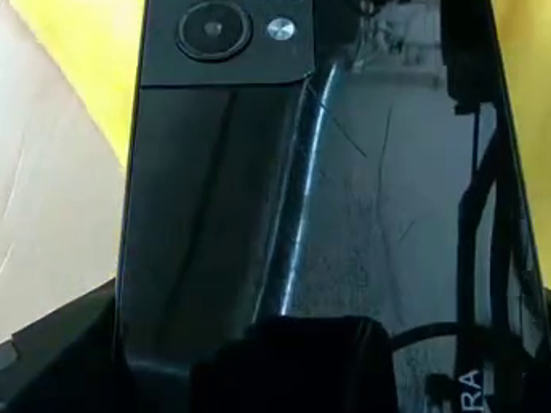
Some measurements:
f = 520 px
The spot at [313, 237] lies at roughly 85 mm from the camera.
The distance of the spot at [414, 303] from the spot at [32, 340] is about 57 mm.
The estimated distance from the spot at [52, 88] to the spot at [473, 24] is 136 mm.
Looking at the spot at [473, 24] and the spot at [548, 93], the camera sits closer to the spot at [473, 24].
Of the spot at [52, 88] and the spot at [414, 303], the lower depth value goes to the spot at [414, 303].
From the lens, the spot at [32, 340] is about 73 mm away.
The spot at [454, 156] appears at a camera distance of 89 mm.
